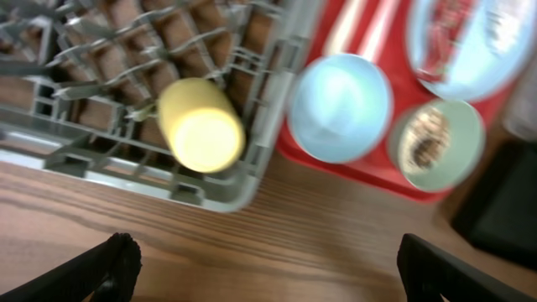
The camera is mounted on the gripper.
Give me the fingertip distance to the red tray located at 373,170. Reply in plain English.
approx 32.2 cm
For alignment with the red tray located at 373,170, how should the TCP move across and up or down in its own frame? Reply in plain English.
The alignment correction needed for the red tray located at 373,170 in the end effector's frame is 14.7 cm to the right and 12.0 cm down.
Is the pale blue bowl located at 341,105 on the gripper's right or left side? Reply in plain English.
Right, as far as I can tell.
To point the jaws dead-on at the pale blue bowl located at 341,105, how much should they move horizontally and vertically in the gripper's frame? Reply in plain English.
Move 9.2 cm to the right and 2.6 cm down.
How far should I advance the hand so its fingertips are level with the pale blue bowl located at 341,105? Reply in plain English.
About 26.3 cm along the axis.
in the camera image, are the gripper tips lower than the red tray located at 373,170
Yes.
